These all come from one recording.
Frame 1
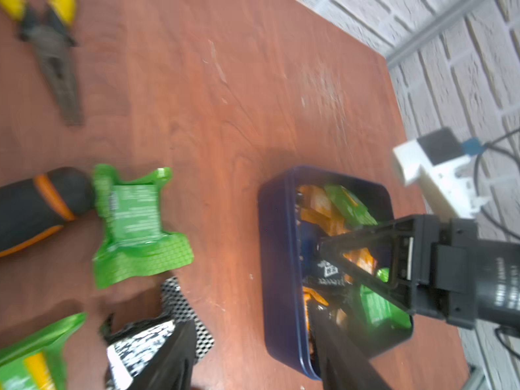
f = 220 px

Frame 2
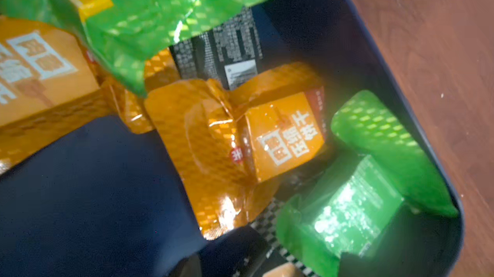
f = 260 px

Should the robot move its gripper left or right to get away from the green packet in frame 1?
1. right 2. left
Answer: 1
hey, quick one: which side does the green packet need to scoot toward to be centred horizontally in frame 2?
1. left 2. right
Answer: 1
